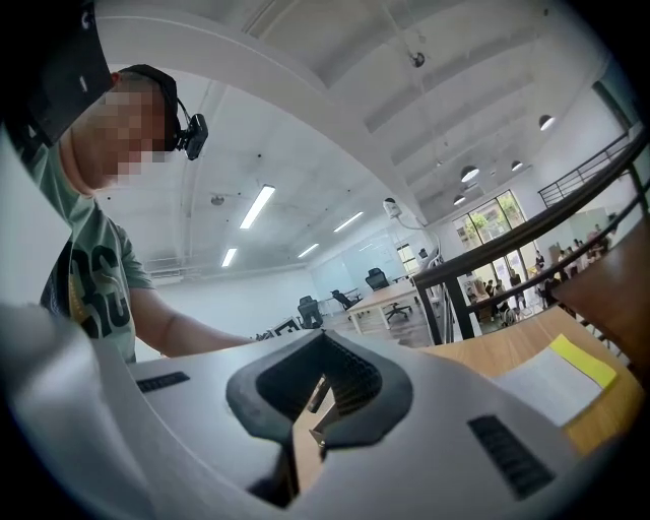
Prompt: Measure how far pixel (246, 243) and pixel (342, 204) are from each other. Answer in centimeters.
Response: approx. 370.0 cm

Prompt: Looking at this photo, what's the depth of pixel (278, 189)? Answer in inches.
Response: approx. 132.9 in

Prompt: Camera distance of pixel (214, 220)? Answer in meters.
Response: approx. 3.306 m

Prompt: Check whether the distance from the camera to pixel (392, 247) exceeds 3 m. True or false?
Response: true

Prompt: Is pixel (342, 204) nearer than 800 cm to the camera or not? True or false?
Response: true

